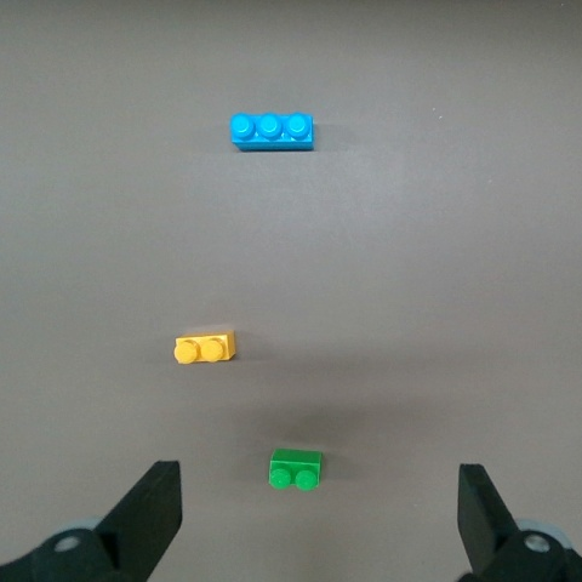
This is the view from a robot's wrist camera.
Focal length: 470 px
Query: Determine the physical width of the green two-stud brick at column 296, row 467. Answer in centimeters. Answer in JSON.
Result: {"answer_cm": 4.5}
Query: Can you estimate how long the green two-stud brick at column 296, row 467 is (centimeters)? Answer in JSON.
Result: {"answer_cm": 6.3}
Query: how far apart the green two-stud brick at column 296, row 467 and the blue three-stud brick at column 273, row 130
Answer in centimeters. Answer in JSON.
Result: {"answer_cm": 41.0}
